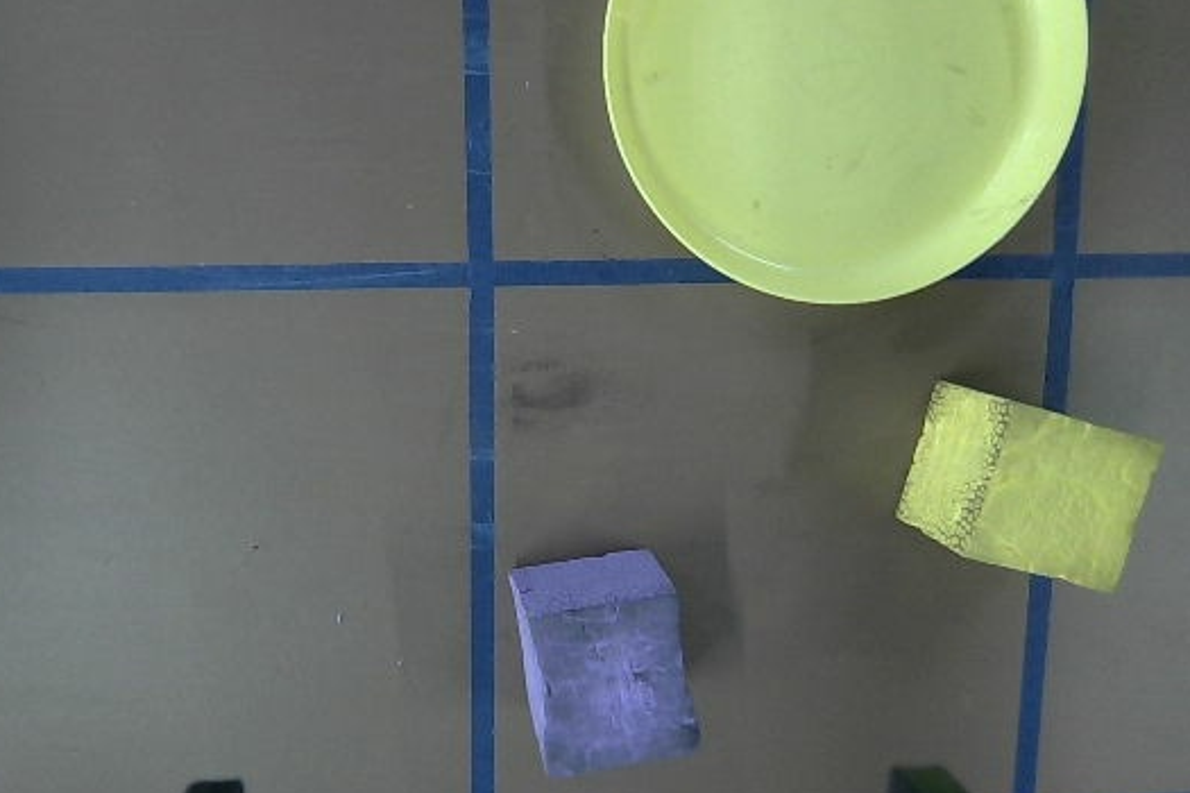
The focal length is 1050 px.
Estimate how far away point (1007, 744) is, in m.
0.453
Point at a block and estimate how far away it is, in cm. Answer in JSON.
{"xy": [608, 696], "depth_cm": 37.8}
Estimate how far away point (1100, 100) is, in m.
0.413
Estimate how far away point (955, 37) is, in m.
0.403
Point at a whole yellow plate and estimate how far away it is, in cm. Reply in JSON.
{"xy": [846, 44], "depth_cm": 40.2}
